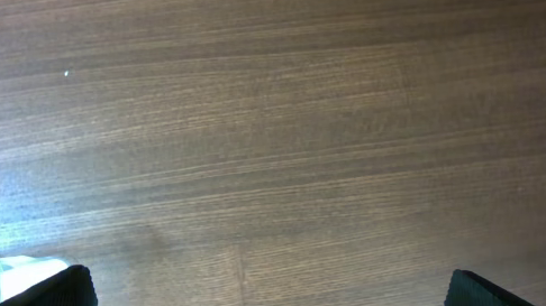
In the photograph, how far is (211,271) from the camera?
299 mm

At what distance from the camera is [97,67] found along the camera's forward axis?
0.330 m

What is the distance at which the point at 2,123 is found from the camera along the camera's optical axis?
32.0cm

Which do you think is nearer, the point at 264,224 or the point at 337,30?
the point at 264,224

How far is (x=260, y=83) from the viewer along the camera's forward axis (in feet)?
1.080

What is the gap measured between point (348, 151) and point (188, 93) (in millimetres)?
152

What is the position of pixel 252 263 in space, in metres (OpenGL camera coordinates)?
(-0.017, -0.092, -0.301)

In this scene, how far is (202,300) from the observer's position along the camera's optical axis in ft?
0.969

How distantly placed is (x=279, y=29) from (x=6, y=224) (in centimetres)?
29.3

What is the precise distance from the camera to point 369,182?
31.4 centimetres

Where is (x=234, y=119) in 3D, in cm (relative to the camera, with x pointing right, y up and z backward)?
(-3.4, 3.0, -32.3)

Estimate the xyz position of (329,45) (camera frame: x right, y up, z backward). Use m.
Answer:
(0.053, 0.100, -0.337)

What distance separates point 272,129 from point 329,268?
0.417ft

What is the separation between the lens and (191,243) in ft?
0.995

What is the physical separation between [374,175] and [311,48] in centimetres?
12.8

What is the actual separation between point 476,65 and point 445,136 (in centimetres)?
7.6

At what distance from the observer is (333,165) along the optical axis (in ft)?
1.038

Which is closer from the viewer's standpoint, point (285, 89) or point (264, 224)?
point (264, 224)

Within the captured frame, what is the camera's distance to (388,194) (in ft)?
1.025

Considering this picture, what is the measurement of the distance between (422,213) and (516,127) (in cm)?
11.8

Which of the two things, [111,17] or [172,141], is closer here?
[172,141]
